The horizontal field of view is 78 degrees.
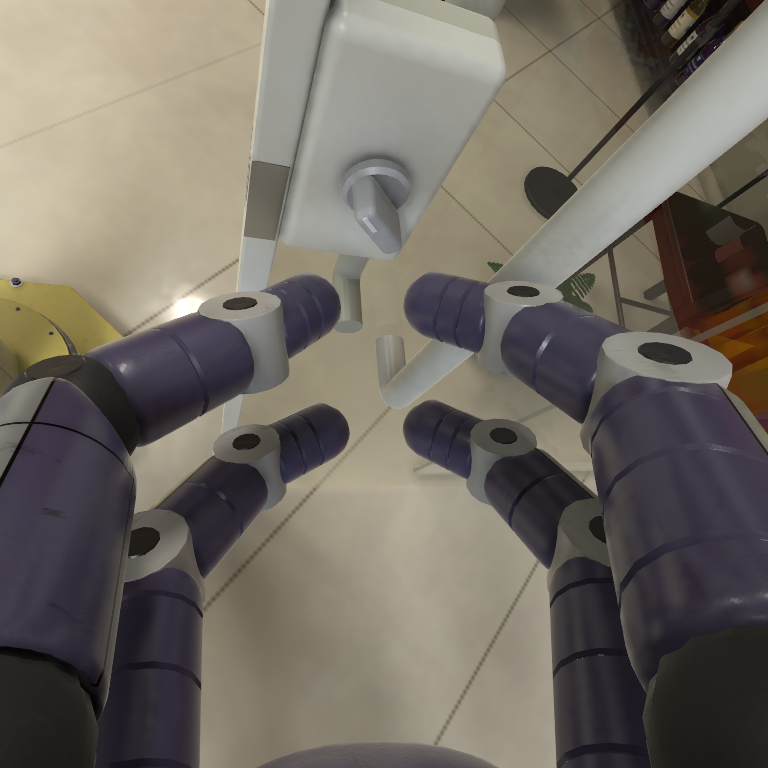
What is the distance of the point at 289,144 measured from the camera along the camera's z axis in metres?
0.194

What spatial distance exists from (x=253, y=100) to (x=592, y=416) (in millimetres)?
1855

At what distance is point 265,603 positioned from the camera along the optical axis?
1100 millimetres

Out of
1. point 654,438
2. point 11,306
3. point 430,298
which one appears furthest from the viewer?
point 11,306

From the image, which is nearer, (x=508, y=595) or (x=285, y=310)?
(x=285, y=310)

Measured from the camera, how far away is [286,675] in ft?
3.493

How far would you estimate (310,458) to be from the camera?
19.5cm

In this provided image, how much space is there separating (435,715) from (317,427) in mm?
1233

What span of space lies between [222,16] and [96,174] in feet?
2.794

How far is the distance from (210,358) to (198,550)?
0.063m

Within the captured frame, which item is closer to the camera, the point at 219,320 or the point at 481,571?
the point at 219,320

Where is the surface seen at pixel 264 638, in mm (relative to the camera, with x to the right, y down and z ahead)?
(-273, 580, 1075)

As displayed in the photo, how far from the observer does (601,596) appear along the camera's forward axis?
0.122 m

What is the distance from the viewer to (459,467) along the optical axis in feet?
0.629

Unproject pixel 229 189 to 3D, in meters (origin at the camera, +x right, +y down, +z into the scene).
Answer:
(-0.477, -0.601, 1.456)

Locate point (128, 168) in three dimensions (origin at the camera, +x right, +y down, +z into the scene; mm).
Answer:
(-740, -624, 1366)

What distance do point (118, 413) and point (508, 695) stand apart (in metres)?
1.410

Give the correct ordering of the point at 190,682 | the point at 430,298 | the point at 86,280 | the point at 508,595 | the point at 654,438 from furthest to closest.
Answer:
the point at 508,595
the point at 86,280
the point at 430,298
the point at 190,682
the point at 654,438

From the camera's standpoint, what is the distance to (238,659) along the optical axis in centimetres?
104.5

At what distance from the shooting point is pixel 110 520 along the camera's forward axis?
0.262 feet

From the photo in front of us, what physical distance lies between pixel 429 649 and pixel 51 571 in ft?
4.276

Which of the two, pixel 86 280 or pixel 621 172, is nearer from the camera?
pixel 621 172

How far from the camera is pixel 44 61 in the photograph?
4.576ft
